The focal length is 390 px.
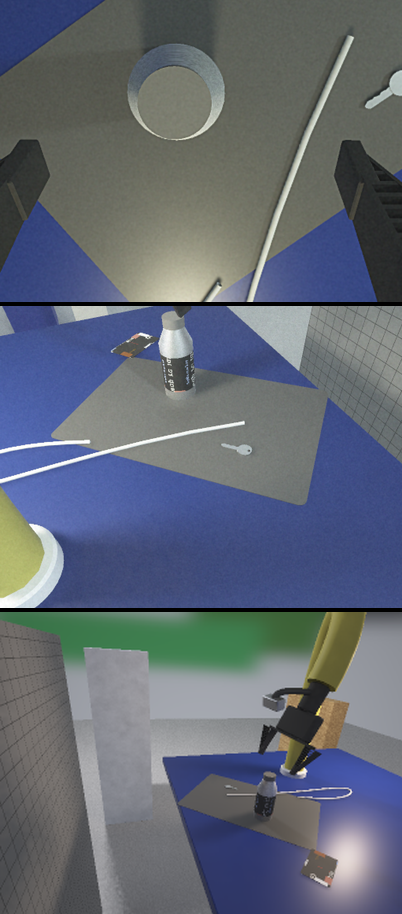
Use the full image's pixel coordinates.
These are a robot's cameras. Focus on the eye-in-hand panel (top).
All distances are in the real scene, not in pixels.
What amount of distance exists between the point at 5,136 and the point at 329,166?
237 mm

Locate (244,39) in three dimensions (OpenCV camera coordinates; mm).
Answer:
(31, -79, 269)

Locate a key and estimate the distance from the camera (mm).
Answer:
(393, 87), 279 mm

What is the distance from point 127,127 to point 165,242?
9.4 centimetres

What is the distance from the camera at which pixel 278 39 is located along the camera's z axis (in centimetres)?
27.0

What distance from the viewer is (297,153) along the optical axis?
0.946 feet

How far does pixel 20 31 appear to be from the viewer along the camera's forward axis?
0.26m

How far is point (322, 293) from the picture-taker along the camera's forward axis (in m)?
0.33

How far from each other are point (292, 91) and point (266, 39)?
4.2 centimetres

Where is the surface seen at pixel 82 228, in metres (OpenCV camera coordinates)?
(-0.088, 0.058, 0.301)

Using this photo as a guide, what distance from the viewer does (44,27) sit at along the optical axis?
26.3 cm

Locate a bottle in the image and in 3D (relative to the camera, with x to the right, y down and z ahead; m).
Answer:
(175, 92), at (-0.010, -0.024, 0.157)

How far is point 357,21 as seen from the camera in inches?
10.56

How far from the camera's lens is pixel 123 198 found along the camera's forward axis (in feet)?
0.97

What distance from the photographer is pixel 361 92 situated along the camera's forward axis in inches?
11.11
